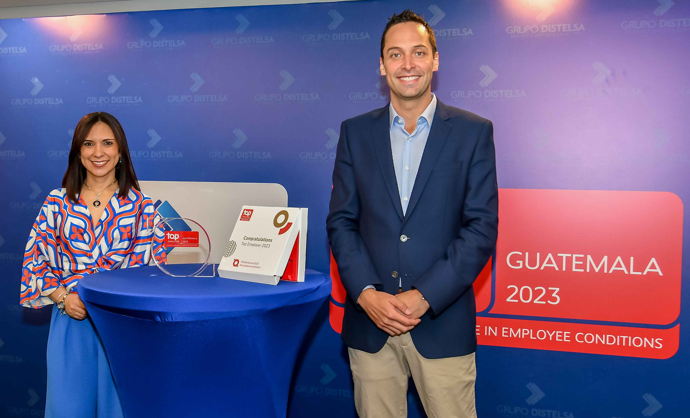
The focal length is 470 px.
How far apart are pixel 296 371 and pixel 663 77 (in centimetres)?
246

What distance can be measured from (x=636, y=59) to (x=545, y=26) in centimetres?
47

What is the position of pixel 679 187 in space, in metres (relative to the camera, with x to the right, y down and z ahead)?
(1.63, -0.11, 2.29)

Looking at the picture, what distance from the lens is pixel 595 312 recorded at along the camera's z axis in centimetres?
238

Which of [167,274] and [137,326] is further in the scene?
[167,274]

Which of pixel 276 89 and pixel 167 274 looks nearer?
pixel 167 274

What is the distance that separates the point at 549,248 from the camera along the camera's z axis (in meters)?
2.43

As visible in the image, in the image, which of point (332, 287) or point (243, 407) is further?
point (332, 287)

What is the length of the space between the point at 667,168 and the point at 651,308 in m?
0.69

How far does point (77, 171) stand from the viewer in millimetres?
1963

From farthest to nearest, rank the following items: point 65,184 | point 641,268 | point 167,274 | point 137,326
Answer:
point 641,268
point 65,184
point 167,274
point 137,326

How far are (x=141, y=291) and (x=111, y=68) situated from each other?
212cm

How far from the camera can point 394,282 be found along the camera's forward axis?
1.61 metres

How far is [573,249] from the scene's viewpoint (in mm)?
2402

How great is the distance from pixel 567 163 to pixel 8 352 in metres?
3.55

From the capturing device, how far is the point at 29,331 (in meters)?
2.99

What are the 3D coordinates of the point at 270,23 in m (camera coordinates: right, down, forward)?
(-0.42, -1.06, 2.68)

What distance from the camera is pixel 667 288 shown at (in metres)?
2.30

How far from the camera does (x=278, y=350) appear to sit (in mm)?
1431

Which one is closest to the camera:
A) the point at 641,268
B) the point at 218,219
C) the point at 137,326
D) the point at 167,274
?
the point at 137,326

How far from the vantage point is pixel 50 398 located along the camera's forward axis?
5.73ft

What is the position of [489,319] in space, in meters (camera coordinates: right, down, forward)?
(0.77, 0.58, 2.50)

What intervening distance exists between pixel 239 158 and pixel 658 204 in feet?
7.25
